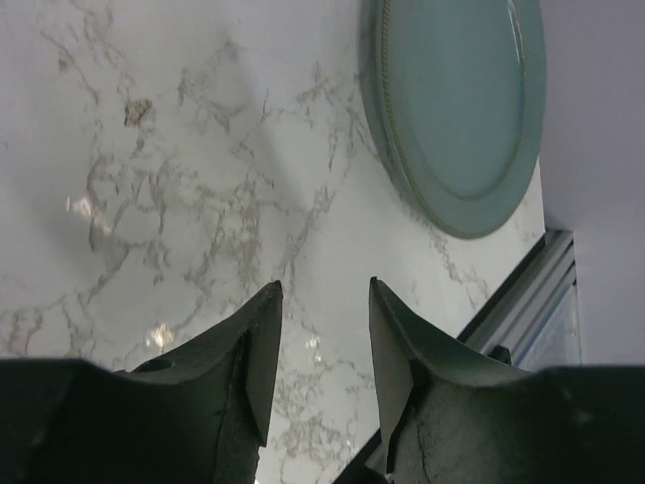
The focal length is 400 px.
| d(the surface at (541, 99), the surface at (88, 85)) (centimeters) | 34.5 |
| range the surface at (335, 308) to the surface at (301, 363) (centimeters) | 3.5 |
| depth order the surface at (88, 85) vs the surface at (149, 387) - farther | surface at (88, 85) |
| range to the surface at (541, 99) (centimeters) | 34.0 |
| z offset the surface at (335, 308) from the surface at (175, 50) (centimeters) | 7.2 |
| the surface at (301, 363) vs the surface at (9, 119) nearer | surface at (9, 119) |
